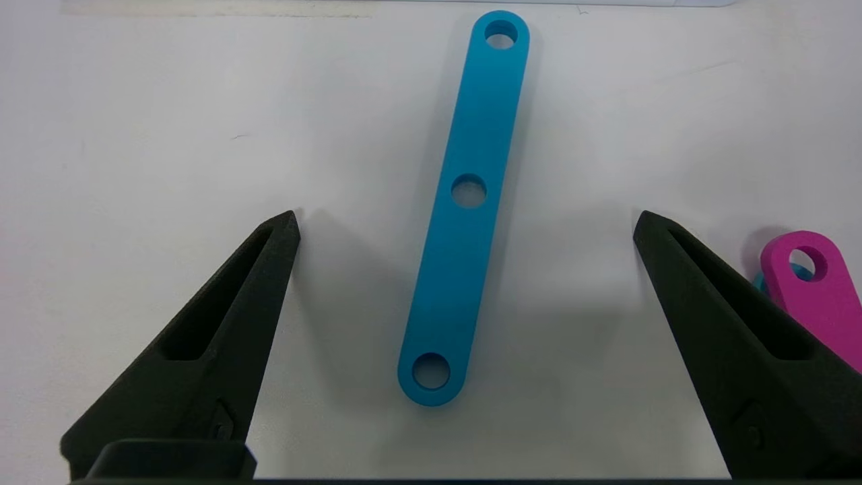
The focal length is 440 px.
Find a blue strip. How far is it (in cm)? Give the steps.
Location: (447, 297)
Opposite edges: (434, 202), (496, 214)
Span in pixels = sqrt((496 - 434)^2 + (214 - 202)^2) = 63 px
True span: about 1.8 cm
Distance = focal length * true span / span in pixels = 440 * 1.8 / 63 = 12.6 cm
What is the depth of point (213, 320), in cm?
9.0
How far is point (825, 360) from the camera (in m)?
0.08
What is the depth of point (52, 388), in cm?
12.4
